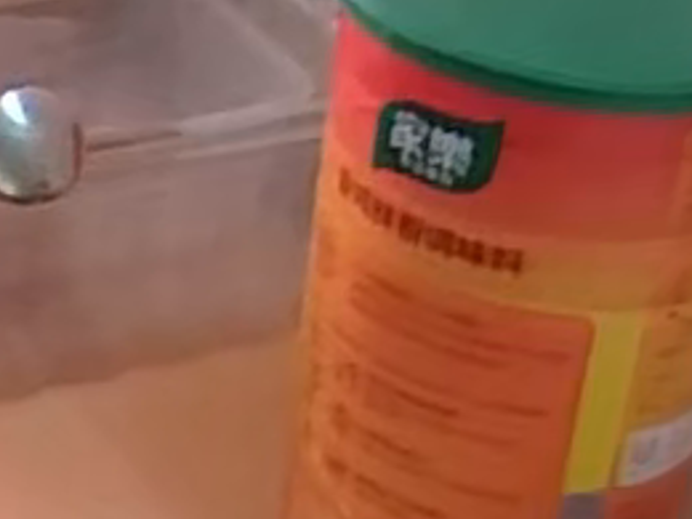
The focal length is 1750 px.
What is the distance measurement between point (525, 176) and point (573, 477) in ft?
0.311

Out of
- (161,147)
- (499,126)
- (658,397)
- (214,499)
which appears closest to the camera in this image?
(499,126)

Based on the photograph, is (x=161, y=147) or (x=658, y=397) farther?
(x=161, y=147)

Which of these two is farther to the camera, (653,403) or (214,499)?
(214,499)

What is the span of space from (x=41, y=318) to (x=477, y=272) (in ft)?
0.932

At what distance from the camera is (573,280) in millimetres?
461

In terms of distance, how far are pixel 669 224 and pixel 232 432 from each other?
0.291 meters

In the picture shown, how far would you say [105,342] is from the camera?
0.701 metres

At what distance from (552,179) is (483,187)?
18 millimetres

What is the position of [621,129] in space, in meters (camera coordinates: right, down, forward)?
(0.067, -0.032, 0.438)

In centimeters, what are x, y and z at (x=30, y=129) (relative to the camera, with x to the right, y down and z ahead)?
(-8.6, -3.5, 47.2)

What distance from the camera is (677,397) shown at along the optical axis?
496mm

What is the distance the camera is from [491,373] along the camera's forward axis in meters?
0.481

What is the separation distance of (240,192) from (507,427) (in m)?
0.287

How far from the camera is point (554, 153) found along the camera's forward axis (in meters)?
0.441

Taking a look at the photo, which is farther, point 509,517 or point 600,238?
point 509,517

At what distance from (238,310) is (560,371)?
0.905 ft

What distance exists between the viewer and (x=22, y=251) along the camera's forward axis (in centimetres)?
70.3

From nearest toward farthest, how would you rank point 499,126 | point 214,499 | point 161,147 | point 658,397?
point 499,126 < point 658,397 < point 161,147 < point 214,499

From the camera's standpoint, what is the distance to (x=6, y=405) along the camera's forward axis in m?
0.660

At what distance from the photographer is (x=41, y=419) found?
663mm

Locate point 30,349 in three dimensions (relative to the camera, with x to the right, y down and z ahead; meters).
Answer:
(-0.123, 0.036, 0.678)

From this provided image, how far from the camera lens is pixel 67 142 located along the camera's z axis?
0.473m
